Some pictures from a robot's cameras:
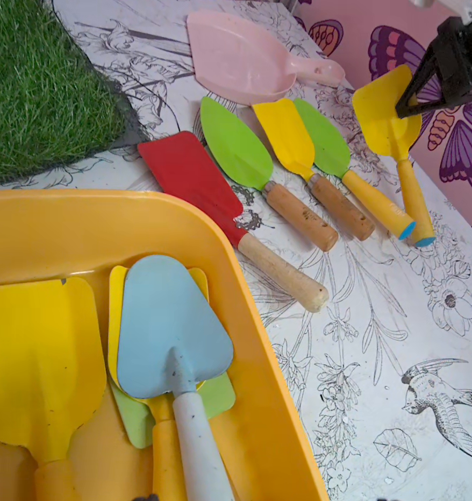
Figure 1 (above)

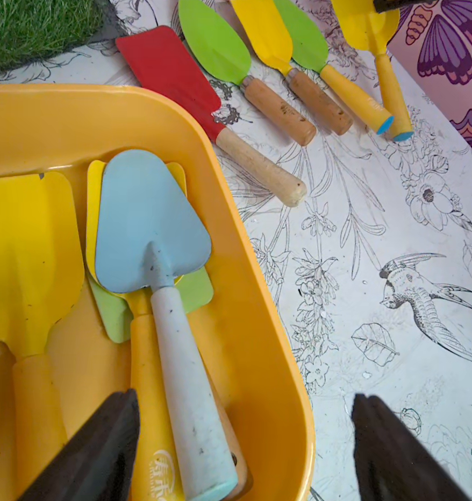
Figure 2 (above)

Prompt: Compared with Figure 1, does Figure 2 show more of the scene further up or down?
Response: down

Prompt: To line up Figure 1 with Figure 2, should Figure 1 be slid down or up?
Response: up

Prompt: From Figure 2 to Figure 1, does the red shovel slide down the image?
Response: yes

